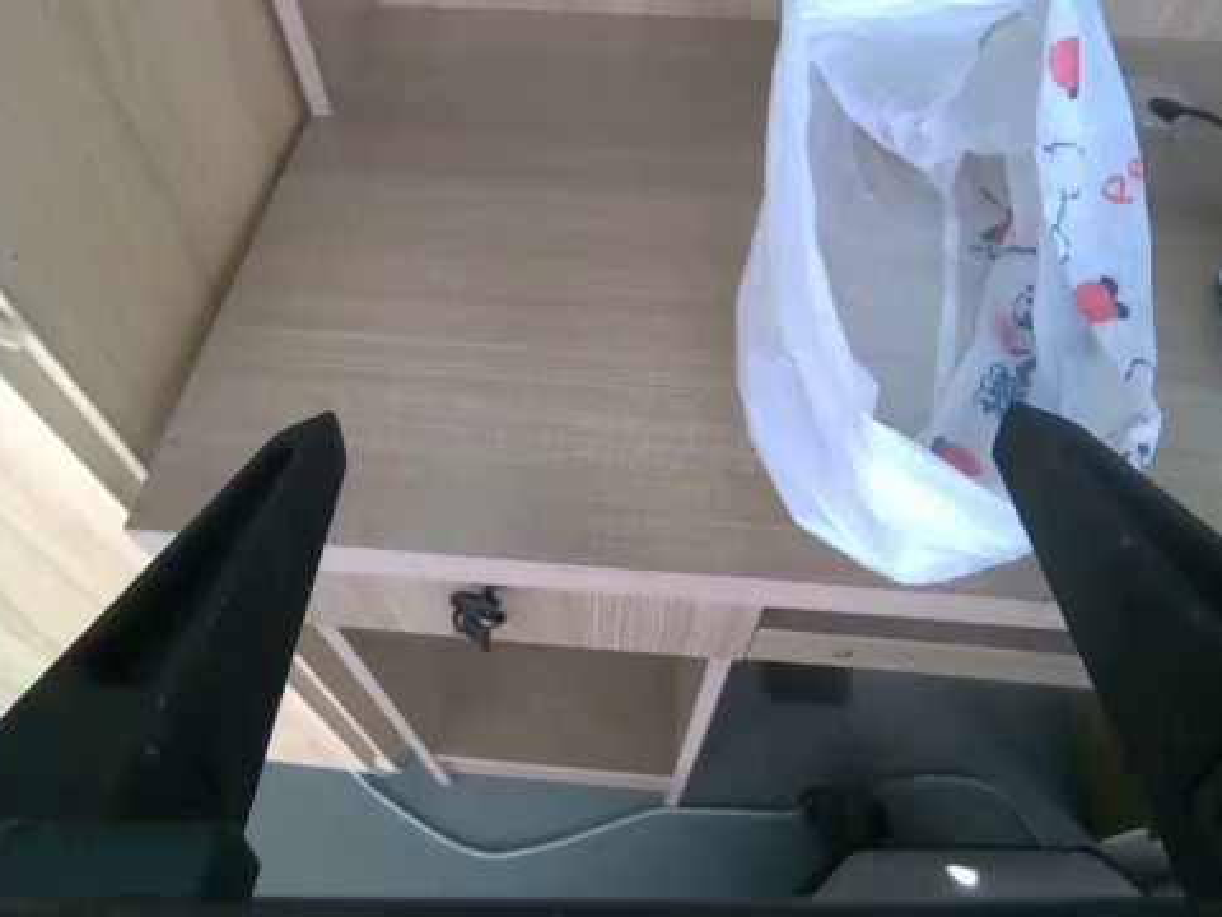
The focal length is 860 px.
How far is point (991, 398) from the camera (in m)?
0.430
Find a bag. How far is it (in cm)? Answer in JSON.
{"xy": [948, 301], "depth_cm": 46.6}
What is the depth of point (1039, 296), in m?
0.420
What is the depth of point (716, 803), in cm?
98.9
